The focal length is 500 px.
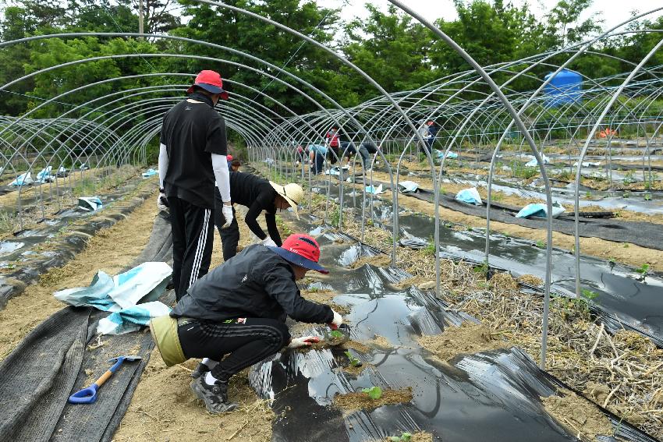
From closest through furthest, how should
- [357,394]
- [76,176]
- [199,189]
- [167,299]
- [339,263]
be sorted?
[357,394] < [199,189] < [167,299] < [339,263] < [76,176]

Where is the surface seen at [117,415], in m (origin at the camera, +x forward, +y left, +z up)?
(2.99, 1.29, -1.18)

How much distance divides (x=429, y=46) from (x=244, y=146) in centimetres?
1381

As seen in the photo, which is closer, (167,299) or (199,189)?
(199,189)

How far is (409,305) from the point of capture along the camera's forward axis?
4.37 meters

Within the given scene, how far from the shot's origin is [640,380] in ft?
10.6

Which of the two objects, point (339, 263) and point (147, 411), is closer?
point (147, 411)

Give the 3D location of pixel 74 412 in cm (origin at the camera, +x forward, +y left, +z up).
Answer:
(304, 157, -118)

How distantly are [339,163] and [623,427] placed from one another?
7.08 meters

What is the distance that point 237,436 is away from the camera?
2.72 metres

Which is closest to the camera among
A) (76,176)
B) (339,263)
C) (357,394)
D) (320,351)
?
(357,394)

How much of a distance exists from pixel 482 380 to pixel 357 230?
5.74m

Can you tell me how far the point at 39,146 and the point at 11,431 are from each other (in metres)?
27.6

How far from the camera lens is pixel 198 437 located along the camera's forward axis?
9.07 ft

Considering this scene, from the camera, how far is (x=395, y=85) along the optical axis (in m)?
26.8

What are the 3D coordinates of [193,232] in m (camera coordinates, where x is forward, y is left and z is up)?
(4.20, 1.17, -0.10)

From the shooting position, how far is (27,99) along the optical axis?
3053 centimetres

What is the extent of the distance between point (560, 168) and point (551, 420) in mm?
14191

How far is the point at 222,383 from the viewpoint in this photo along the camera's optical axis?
3.03 m

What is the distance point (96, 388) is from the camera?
3.23m

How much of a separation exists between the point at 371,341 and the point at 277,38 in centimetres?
2207

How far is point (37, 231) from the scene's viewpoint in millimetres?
9070

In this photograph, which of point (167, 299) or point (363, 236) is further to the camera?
point (363, 236)
